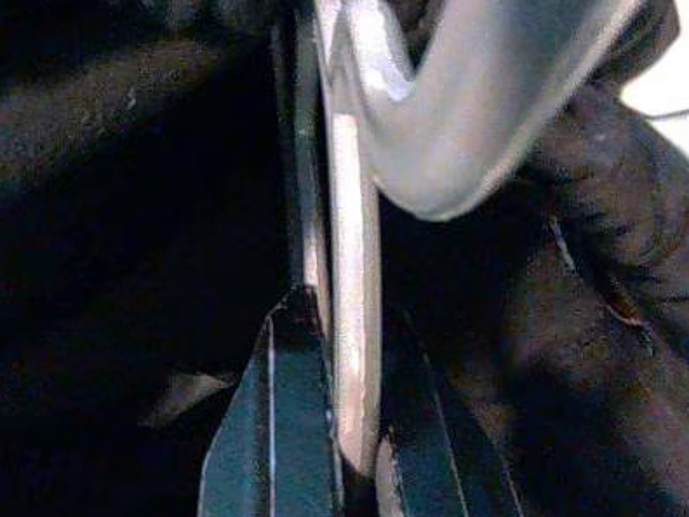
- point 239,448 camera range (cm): 7.4
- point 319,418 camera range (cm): 7.6
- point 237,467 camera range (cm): 7.2
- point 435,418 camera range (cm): 7.7
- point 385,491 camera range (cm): 7.2
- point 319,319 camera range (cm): 8.5
